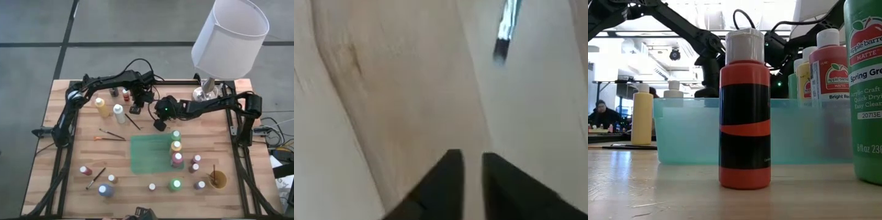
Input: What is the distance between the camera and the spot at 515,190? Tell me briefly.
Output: The camera is 78 millimetres from the spot at 515,190.
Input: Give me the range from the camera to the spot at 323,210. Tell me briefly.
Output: I'd estimate 148 millimetres.
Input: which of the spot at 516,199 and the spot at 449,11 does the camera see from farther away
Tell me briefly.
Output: That would be the spot at 449,11.
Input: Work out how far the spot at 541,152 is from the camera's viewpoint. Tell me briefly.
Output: Approximately 151 millimetres.
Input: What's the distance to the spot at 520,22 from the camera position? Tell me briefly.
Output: The camera is 142 millimetres from the spot at 520,22.
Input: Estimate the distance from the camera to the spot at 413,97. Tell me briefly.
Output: About 144 millimetres from the camera.
